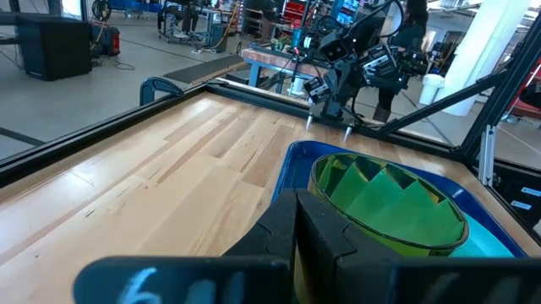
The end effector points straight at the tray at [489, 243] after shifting 10.9 in to the right and 7.1 in down.
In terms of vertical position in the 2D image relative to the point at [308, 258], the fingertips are further up.
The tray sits 14.2 in from the camera.
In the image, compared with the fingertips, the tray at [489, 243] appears lower.
